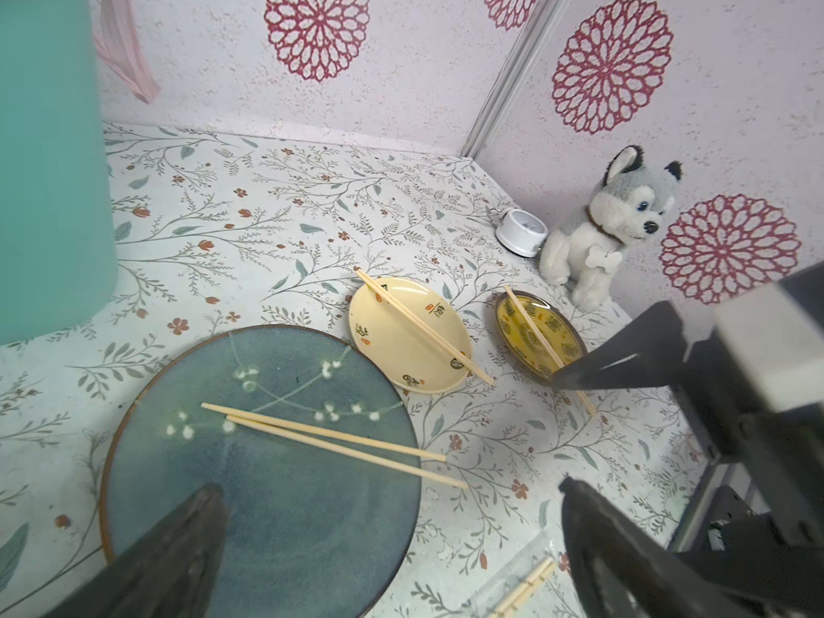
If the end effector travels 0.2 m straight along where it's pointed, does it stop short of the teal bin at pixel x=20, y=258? No.
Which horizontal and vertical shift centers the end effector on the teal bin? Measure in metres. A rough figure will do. 0.23 m to the left and 0.01 m up, then it's aligned.
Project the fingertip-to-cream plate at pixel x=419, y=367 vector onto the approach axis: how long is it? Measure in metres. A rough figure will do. 0.24 m more.
